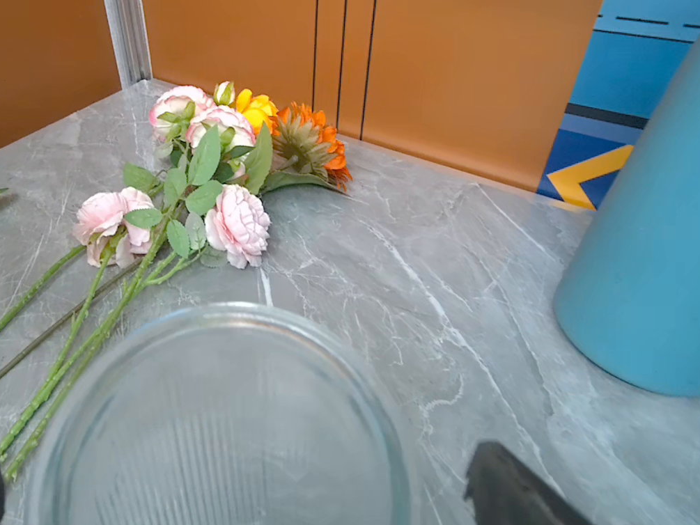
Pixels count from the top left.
Less than 20 centimetres between the lens and pixel 200,173? Return JSON. -> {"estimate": false}
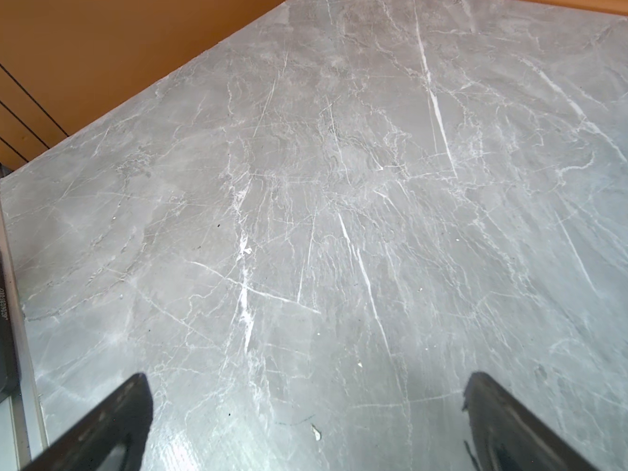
Less than 20 centimetres between the lens and pixel 390,127? Return JSON. -> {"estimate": false}
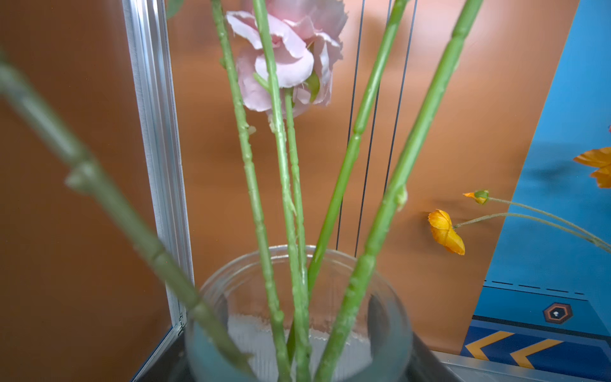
Less than 19 centimetres between the lens and pixel 473,233? Return JSON. -> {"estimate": false}
